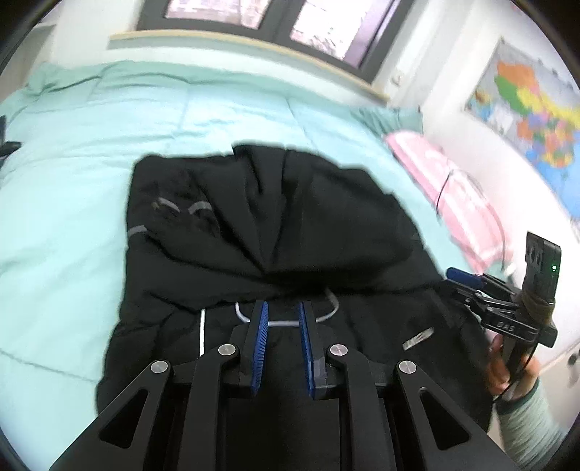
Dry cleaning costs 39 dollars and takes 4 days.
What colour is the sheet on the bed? The sheet is a pale mint green.
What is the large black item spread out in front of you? It is a black jacket.
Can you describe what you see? A black garment is laid out on a bed below a window, with a pillow behind it and a person's hand holding a black device on the right.
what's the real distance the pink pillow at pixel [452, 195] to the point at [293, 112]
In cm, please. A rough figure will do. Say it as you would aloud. Sixty-five centimetres
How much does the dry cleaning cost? The dry cleaning costs 39 dollars.
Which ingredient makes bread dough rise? Yeast
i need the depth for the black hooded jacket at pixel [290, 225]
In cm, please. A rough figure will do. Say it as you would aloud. Twenty-two centimetres
